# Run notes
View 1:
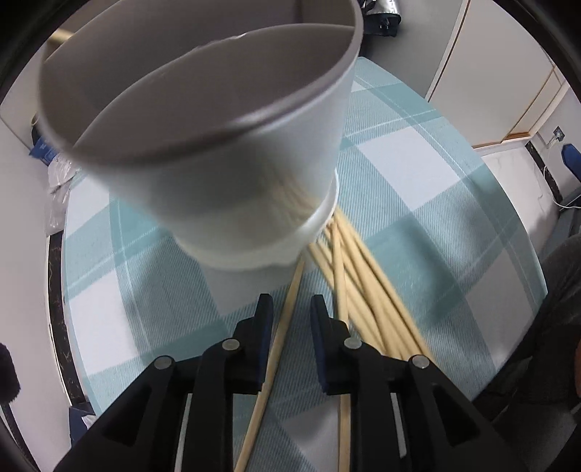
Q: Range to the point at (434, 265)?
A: ~12.2 cm
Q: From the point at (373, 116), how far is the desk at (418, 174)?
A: ~8.3 cm
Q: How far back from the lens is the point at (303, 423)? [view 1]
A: ~10.3 cm
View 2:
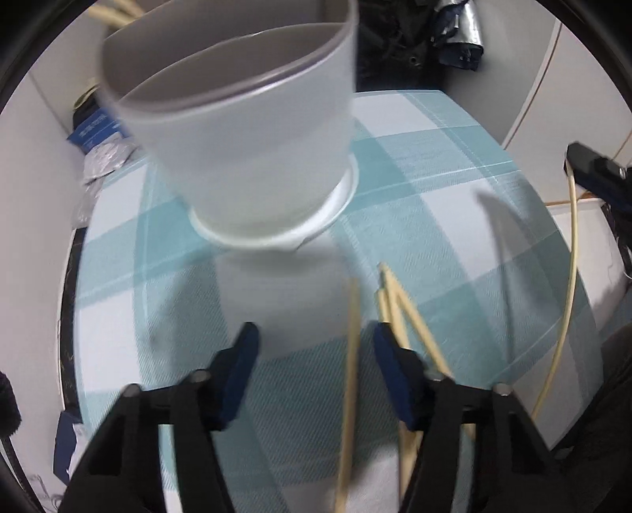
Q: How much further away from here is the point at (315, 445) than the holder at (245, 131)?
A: ~4.0 cm
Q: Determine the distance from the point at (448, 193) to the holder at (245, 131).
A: ~17.0 cm
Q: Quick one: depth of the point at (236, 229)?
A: ~13.6 cm
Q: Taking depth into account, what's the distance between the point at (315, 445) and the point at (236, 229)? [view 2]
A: ~13.2 cm
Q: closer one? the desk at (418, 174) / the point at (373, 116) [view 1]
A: the desk at (418, 174)
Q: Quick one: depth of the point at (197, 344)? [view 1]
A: ~12.0 cm
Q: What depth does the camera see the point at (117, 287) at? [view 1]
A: ~14.9 cm
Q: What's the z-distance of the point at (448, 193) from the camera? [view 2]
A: ~17.4 cm
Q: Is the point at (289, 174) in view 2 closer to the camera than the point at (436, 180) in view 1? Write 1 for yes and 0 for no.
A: 1
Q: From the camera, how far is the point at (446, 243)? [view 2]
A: ~15.6 cm
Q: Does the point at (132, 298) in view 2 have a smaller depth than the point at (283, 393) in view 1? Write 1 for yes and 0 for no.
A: 0
